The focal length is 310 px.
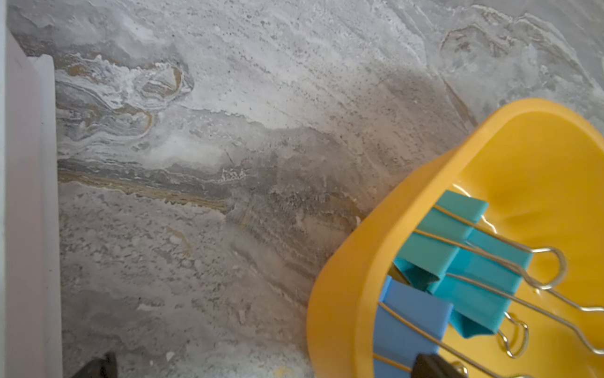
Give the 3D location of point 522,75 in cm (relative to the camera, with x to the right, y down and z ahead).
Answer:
(15.7, -7.7, 24.7)

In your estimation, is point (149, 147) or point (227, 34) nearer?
point (149, 147)

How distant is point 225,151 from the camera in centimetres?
15.1

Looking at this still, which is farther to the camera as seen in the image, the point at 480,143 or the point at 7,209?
the point at 480,143

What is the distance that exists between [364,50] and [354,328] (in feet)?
0.510

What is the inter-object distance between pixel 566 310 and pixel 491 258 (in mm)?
80

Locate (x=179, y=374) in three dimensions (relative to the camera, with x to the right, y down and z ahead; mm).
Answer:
(-52, 72, 127)

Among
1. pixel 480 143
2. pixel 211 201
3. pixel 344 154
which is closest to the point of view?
pixel 480 143

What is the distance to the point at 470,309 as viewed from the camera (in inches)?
6.33

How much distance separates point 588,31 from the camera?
290mm

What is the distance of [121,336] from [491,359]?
18.9 cm

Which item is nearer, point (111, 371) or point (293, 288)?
point (111, 371)

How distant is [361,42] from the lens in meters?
0.195

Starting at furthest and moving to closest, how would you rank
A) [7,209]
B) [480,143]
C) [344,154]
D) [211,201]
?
[344,154] → [211,201] → [480,143] → [7,209]

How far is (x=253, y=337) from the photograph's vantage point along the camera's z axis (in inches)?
5.54

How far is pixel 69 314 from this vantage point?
11.5 centimetres

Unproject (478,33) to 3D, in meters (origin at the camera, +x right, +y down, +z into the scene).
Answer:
(0.123, -0.103, 0.237)

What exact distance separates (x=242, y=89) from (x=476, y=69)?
166 mm

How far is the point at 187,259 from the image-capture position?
13.6cm

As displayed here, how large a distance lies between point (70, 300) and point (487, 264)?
187 mm

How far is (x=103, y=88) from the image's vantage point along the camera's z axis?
13.4cm

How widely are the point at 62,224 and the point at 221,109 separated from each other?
8.4 cm

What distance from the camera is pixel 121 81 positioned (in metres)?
0.137
